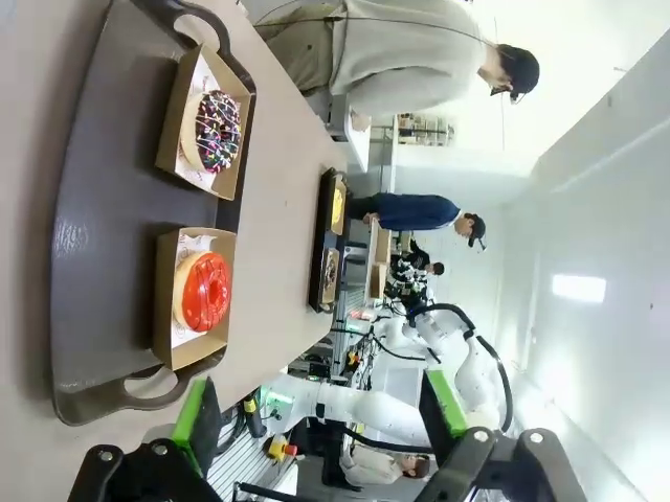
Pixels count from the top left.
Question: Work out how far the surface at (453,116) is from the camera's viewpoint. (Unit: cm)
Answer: Around 415.1 cm

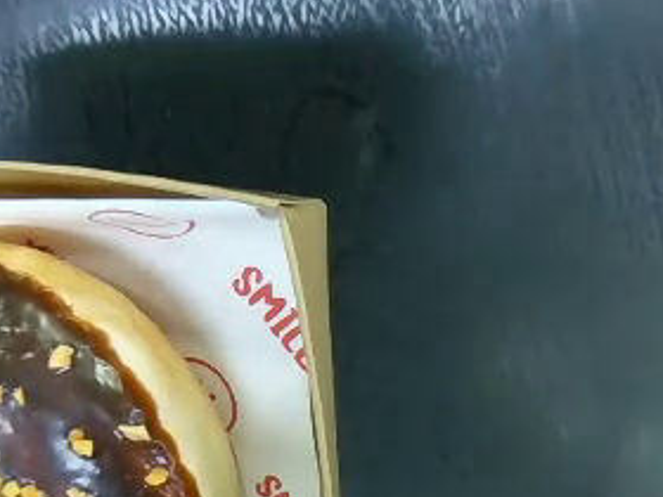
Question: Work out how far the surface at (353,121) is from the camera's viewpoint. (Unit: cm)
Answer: Around 24.6 cm

